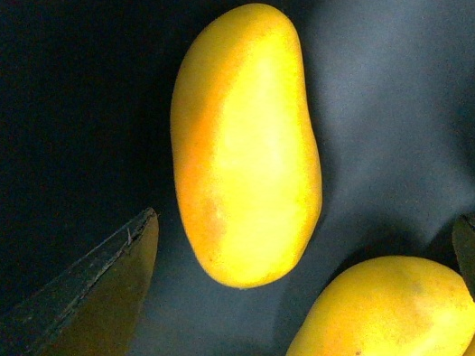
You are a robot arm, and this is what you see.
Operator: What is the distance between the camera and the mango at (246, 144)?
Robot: The mango at (246, 144) sits about 13.6 cm away.
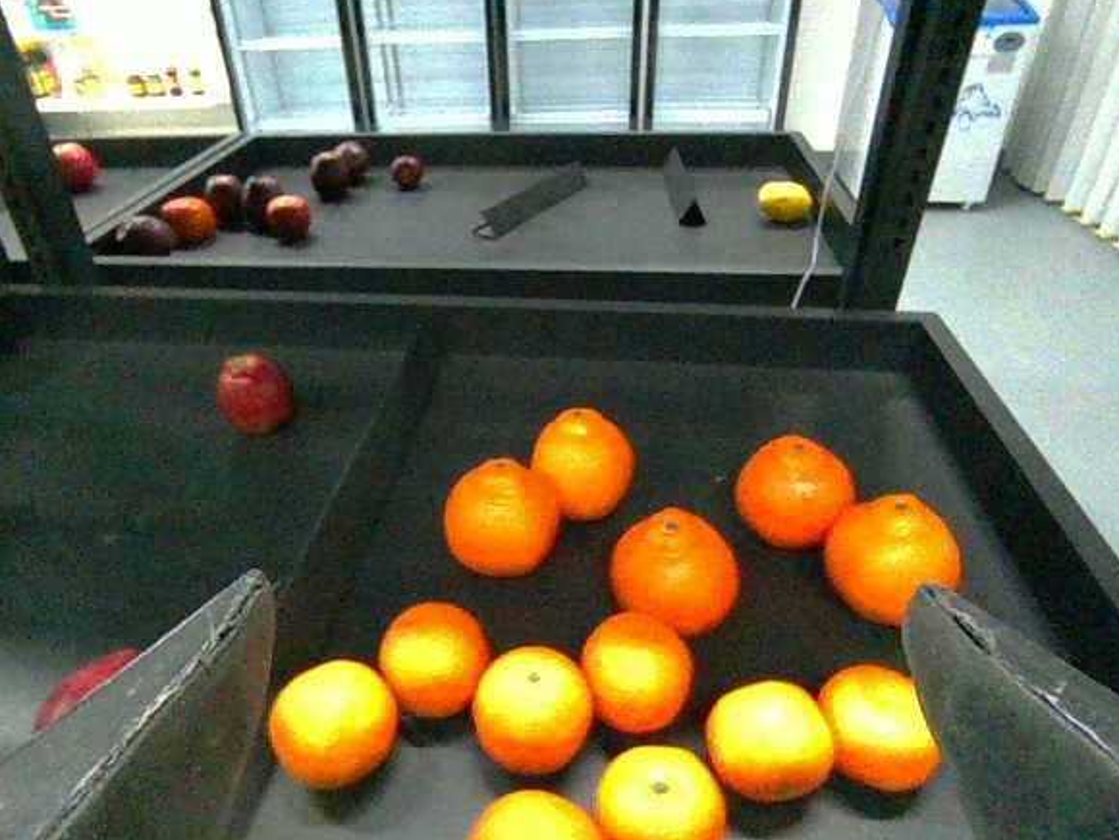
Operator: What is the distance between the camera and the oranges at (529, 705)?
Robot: The oranges at (529, 705) sits about 47.6 cm away.
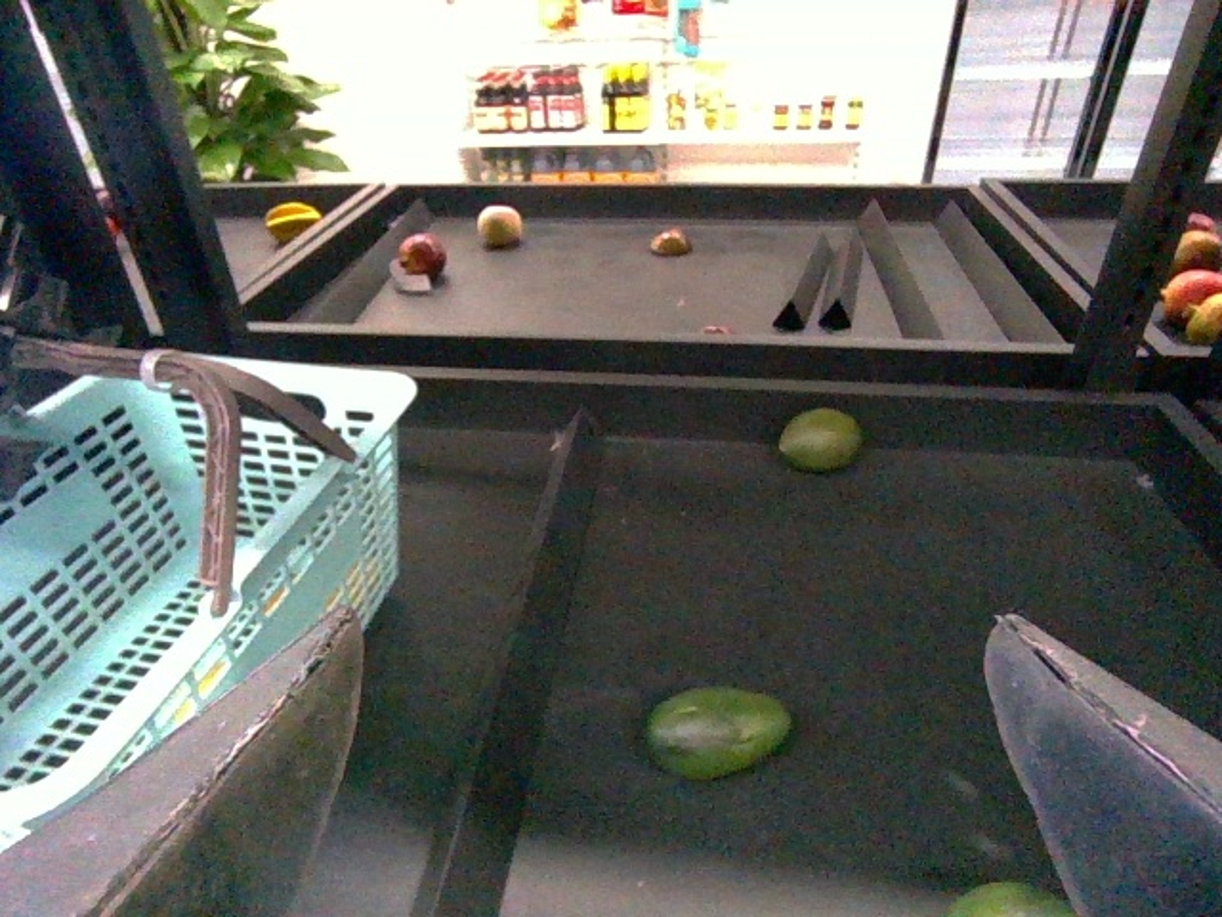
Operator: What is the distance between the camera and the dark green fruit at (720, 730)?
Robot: The dark green fruit at (720, 730) sits about 51.4 cm away.
